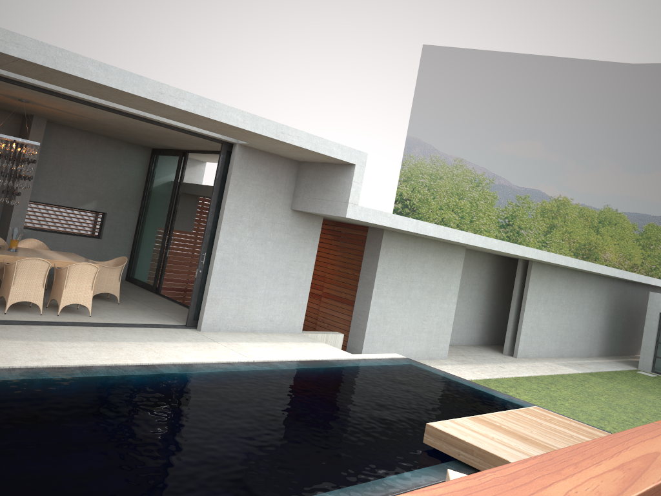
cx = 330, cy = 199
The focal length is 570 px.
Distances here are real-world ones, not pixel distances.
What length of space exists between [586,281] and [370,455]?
1709cm

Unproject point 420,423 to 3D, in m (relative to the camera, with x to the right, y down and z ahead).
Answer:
(1.08, 2.68, 6.84)

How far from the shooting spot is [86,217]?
13099mm

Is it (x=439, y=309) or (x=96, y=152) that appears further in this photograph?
(x=439, y=309)

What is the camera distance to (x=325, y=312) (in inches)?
546

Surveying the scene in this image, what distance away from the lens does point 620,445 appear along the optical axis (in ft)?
3.59

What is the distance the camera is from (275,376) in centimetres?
778

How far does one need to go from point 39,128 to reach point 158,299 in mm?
4181

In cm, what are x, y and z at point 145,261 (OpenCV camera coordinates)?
(-427, 141, 1317)

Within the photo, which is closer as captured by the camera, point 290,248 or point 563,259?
point 290,248

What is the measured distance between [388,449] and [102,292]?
21.7ft

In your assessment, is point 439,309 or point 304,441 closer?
point 304,441

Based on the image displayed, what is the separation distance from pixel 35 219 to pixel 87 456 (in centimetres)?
927

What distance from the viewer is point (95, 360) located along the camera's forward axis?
6949mm

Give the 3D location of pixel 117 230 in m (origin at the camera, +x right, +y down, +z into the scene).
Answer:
(-5.03, 0.71, 13.46)

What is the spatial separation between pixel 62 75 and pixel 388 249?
26.2 ft

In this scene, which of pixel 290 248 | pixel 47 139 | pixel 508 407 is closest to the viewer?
pixel 508 407

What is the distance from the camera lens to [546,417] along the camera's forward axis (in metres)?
7.26

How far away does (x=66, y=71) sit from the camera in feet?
21.2

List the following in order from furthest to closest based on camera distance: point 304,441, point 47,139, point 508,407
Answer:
point 47,139 > point 508,407 > point 304,441

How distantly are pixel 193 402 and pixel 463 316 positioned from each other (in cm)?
1302

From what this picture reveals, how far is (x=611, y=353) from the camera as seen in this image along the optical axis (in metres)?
22.5

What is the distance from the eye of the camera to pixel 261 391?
697 centimetres
